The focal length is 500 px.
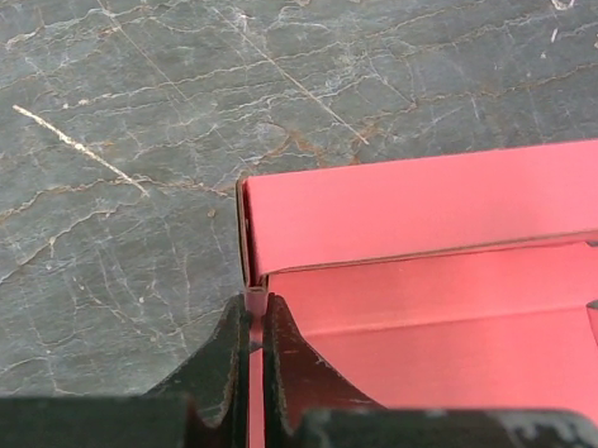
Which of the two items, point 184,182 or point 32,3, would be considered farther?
point 32,3

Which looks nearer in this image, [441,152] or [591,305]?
[591,305]

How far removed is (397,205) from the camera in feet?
0.351

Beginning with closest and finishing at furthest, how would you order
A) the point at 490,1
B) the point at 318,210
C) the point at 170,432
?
the point at 170,432, the point at 318,210, the point at 490,1

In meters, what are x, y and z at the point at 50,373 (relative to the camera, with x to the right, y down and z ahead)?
(-0.086, 0.052, 0.162)

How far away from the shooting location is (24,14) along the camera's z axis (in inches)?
8.33

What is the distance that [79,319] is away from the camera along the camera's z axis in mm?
170

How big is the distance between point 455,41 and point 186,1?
0.119 metres

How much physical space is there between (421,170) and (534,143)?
122mm

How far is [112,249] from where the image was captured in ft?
0.588

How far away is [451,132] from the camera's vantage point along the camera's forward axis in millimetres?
208

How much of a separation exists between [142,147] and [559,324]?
169 millimetres

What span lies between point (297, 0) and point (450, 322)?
0.152 meters

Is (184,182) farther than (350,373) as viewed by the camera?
Yes

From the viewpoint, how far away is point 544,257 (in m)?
0.186

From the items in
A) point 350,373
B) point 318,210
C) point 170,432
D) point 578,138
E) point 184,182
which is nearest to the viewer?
point 170,432

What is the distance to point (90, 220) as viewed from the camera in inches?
7.18

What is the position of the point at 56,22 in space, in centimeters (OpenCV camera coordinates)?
(-10.5, -8.8, 21.2)

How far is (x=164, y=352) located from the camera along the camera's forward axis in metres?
0.168

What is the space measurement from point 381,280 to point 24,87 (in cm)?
16.3

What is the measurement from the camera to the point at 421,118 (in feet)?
0.687

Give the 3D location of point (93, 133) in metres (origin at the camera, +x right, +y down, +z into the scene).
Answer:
(-0.082, -0.036, 0.195)
